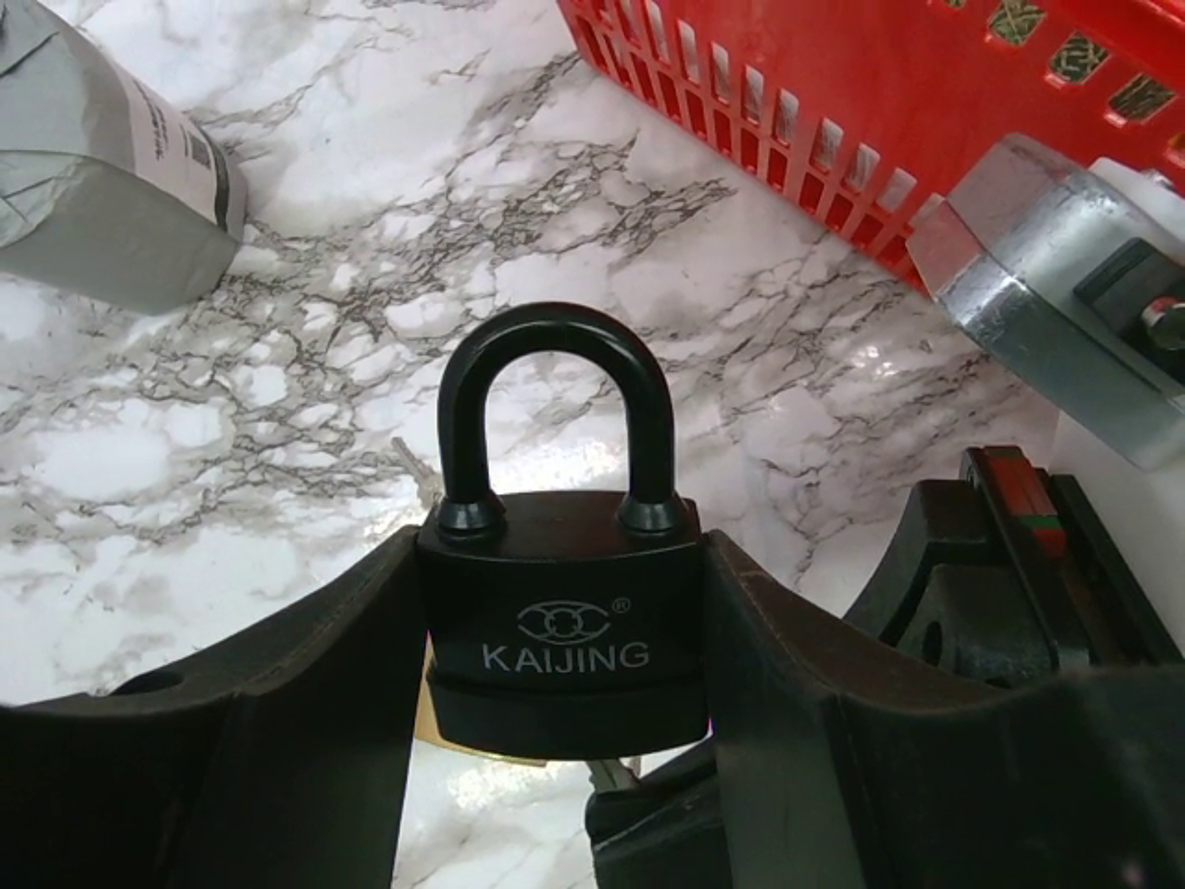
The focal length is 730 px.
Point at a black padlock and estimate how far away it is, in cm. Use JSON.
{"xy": [561, 593], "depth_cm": 12.7}
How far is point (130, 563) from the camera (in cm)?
37.6
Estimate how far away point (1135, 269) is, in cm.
8.1
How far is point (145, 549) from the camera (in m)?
0.376
